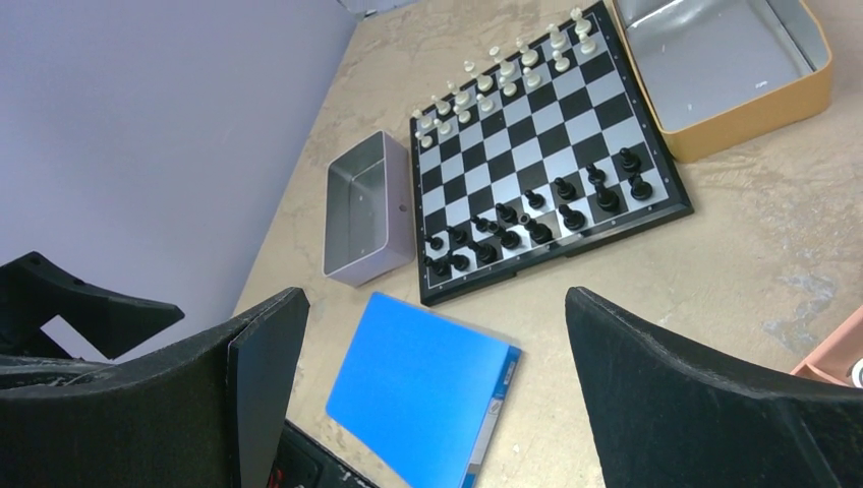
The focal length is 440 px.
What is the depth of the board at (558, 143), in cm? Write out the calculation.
Actual span ≈ 27.7 cm
Edge pixels: (414, 203), (646, 107)
Apparent span = √((646 − 414)² + (203 − 107)²) = 251 px
Distance from the camera = focal length × actual span ÷ apparent span = 440 × 27.7 ÷ 251 = 48.6 cm
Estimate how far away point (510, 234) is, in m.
0.45
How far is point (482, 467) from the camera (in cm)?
40.0
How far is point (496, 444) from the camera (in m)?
0.40
